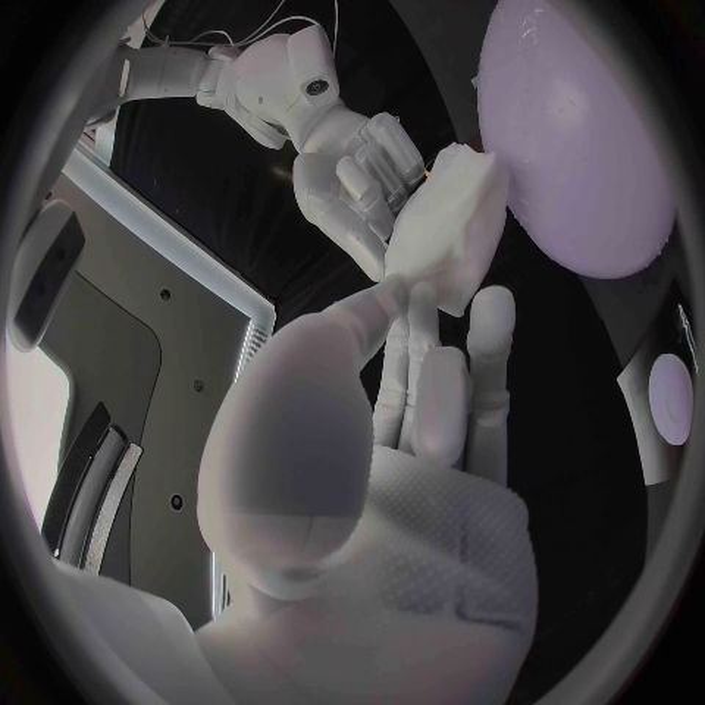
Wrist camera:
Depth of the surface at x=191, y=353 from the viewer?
Measured from the camera, the surface at x=191, y=353 is 100.8 cm away.

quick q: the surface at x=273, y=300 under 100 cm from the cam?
No.

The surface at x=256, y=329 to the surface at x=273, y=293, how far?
The 3D distance between the surface at x=256, y=329 and the surface at x=273, y=293 comes to 27.1 cm.

